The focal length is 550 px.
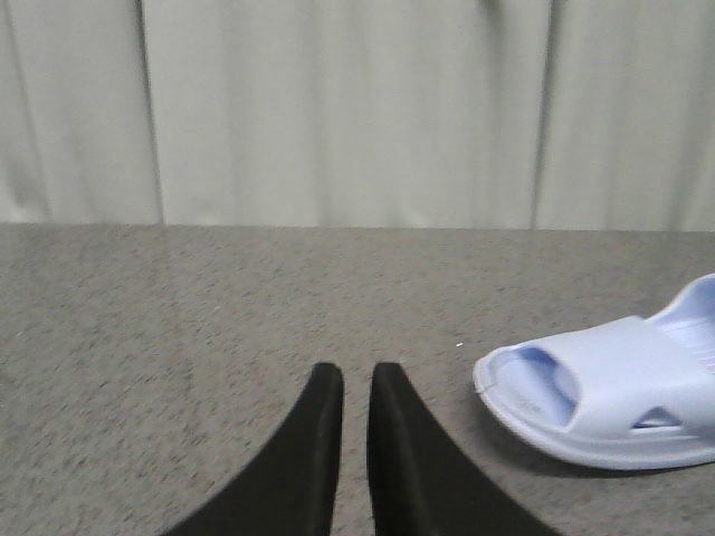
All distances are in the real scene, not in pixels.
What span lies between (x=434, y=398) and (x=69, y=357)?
25.9 centimetres

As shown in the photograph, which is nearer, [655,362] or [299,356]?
[655,362]

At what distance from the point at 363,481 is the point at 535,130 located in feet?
1.507

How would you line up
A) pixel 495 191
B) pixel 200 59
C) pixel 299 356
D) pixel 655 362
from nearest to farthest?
1. pixel 655 362
2. pixel 299 356
3. pixel 200 59
4. pixel 495 191

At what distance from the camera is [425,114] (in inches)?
24.03

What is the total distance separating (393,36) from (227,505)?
1.881 ft

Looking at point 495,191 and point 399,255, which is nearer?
point 399,255

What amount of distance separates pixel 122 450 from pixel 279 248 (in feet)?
0.976

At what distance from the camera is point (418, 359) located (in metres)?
0.413

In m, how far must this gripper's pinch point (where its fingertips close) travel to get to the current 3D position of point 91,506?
0.236

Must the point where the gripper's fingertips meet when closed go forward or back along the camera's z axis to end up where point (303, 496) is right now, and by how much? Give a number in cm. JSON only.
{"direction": "back", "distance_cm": 4.9}

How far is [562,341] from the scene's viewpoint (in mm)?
355

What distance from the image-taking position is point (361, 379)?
38.7 centimetres

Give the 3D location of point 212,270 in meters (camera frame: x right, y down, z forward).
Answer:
(-0.140, 0.024, 0.531)

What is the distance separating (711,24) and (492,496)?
710mm

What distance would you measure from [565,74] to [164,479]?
0.545 m

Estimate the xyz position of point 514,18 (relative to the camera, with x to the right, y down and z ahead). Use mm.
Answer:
(163, -238, 580)

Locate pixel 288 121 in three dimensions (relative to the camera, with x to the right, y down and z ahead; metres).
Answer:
(-0.075, -0.135, 0.598)

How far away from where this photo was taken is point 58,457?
1.021 ft

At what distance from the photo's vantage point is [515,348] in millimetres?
369

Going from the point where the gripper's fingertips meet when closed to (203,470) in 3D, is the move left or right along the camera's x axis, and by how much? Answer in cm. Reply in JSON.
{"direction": "left", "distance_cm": 8.5}

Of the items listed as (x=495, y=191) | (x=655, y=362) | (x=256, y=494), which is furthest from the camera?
(x=495, y=191)

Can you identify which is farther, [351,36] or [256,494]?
[351,36]

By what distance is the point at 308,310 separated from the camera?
0.471 meters

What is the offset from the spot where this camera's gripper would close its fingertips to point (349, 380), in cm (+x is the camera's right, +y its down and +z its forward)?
(-0.6, 6.1, 26.9)

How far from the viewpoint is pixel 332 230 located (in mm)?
641

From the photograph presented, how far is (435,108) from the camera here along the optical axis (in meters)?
0.608
